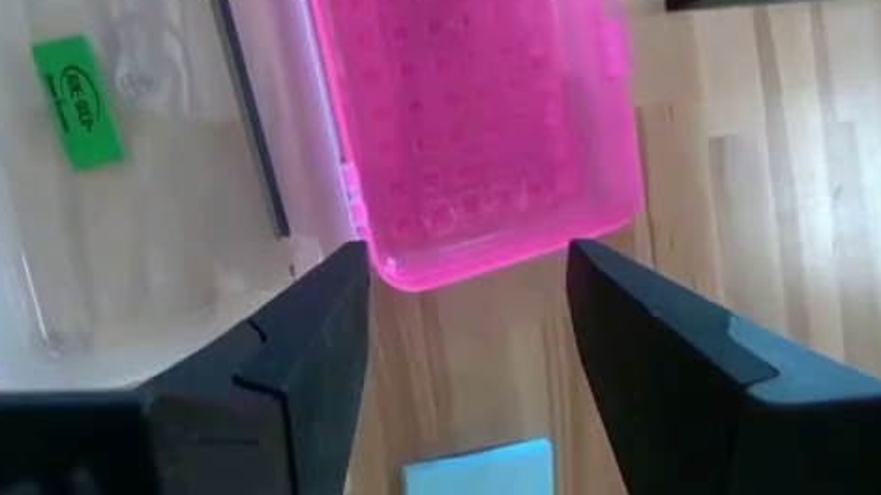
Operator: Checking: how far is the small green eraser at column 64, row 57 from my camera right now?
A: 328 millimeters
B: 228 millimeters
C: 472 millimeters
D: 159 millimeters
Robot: B: 228 millimeters
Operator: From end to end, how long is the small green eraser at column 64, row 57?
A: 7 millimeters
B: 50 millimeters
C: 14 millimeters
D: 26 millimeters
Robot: B: 50 millimeters
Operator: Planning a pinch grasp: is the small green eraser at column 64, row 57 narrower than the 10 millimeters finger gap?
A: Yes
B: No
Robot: B: No
